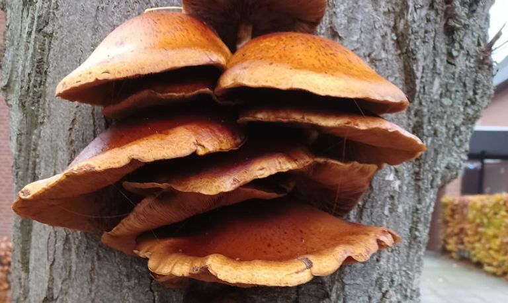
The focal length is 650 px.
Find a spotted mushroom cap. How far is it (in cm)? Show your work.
Pixel: (259, 246)
Edge pixels: (136, 252), (398, 238)
Apparent span = √((398 − 136)² + (252 − 238)²) = 262 px
Physical span ≈ 16.5 cm
Distance = focal length × physical span / apparent span = 650 × 16.5 / 262 = 40.9 cm
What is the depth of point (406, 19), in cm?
52.1
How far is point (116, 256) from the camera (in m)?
0.479
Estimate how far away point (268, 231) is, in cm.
42.1
